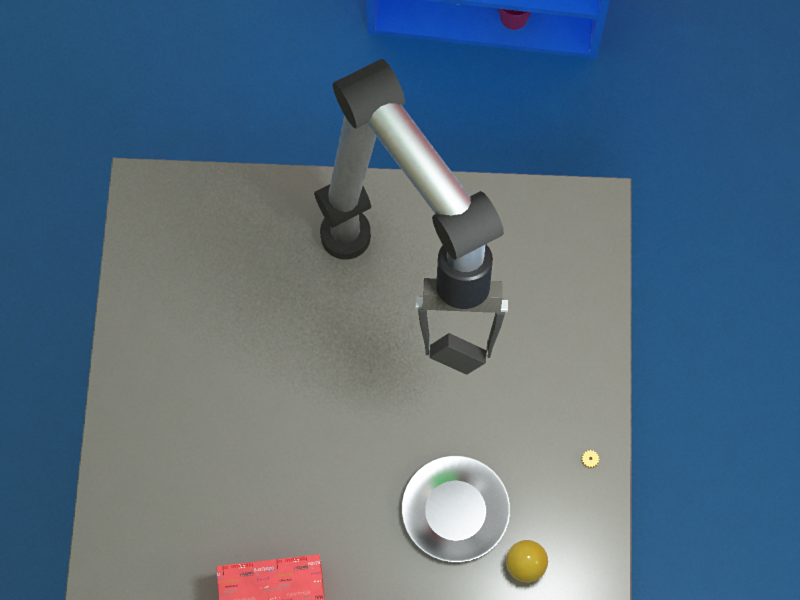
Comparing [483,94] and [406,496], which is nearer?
[406,496]

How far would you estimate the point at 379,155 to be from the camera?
381.7 centimetres

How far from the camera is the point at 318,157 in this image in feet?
12.520

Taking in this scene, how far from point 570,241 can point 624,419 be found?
32.4 cm

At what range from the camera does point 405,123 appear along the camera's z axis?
2.212 metres

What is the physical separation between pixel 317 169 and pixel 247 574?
72.6cm

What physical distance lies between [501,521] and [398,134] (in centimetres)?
82.6

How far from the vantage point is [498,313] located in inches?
94.71

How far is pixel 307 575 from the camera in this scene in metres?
2.709

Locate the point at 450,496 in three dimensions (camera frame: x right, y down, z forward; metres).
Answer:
(0.082, 0.319, 2.812)

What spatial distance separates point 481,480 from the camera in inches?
110.79

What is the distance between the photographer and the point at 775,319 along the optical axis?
12.109 ft

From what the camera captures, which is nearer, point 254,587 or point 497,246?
point 254,587

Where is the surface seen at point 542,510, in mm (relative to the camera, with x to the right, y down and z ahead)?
(231, 341, 2809)

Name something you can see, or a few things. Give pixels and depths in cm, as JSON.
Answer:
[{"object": "ball", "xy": [527, 561], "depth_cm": 271.5}]

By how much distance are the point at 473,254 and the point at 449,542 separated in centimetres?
68.2

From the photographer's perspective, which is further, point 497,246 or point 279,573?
point 497,246

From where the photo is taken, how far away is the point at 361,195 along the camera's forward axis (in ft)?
9.133
